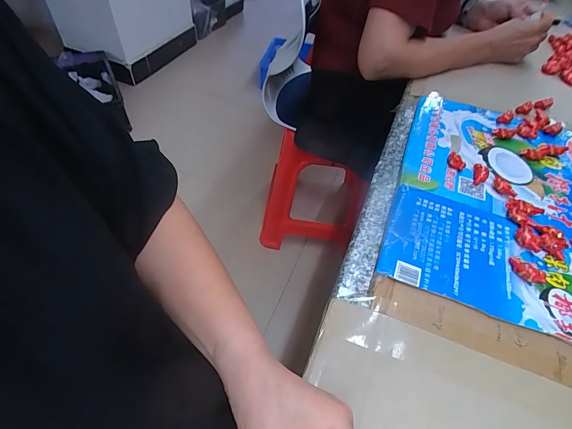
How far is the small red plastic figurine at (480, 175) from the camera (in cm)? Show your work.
Endpoints: (477, 163), (477, 185)
Actual span: about 3.0 cm
Span in pixels = 185 - 163 = 22 px
Focal length: about 330 px
Depth = focal length * actual span / span in pixels = 330 * 3.0 / 22 = 45.0 cm
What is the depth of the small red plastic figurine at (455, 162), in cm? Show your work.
Endpoints: (448, 156), (465, 167)
Actual span: about 2.8 cm
Span in pixels = sqrt((465 - 448)^2 + (167 - 156)^2) = 20 px
Depth = focal length * actual span / span in pixels = 330 * 2.8 / 20 = 46.2 cm
